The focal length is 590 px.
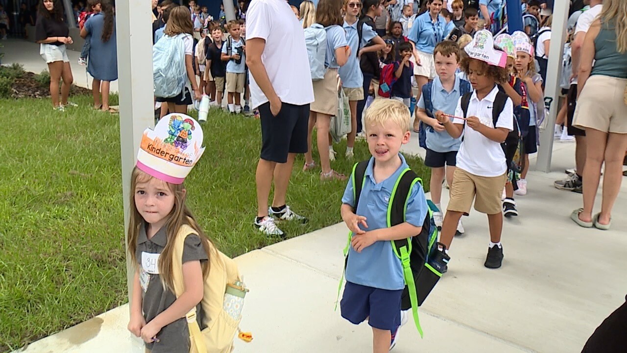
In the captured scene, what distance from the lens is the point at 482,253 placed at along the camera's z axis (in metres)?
4.55

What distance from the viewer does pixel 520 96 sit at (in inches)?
198

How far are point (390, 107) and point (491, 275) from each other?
78.5 inches

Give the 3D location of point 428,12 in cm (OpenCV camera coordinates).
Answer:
(186, -264, 945)

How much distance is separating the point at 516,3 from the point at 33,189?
549 centimetres

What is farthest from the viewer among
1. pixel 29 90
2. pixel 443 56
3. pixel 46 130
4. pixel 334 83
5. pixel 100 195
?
pixel 29 90

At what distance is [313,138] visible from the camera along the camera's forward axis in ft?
26.6

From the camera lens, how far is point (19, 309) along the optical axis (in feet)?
11.0

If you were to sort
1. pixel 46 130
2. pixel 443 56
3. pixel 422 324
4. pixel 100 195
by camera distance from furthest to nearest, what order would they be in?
pixel 46 130 → pixel 100 195 → pixel 443 56 → pixel 422 324

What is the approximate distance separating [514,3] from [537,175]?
2.01 m

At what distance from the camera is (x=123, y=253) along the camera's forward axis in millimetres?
4195

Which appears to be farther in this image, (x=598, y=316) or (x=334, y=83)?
(x=334, y=83)

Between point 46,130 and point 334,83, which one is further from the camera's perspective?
point 46,130

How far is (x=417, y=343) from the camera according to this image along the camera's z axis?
126 inches

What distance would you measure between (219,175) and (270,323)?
2977mm

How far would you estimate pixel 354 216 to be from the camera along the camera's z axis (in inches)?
105

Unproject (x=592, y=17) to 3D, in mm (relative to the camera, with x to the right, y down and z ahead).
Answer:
(2718, -1544, 5707)

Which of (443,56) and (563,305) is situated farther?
(443,56)

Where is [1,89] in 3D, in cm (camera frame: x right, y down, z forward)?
(-583, -162, 1094)

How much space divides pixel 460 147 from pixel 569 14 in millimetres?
7263

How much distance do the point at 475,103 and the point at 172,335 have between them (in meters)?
2.68

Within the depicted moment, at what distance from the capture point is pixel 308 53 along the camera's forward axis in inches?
243

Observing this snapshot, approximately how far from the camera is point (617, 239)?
497 centimetres
